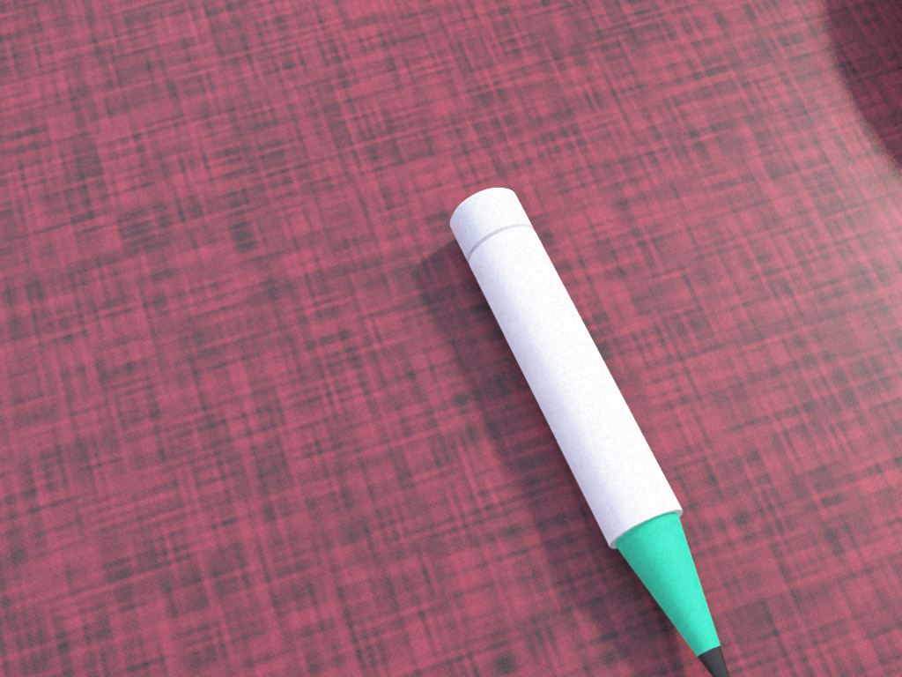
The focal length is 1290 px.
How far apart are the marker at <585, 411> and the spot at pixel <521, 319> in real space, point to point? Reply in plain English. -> The direct distance between the marker at <585, 411> and the spot at pixel <521, 319> works out to 2.5 centimetres.
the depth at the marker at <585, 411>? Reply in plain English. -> The marker at <585, 411> has a depth from the camera of 26.4 centimetres.
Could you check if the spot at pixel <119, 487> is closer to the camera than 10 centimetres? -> no
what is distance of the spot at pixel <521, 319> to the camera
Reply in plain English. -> The distance between the lens and the spot at pixel <521, 319> is 27.4 centimetres.
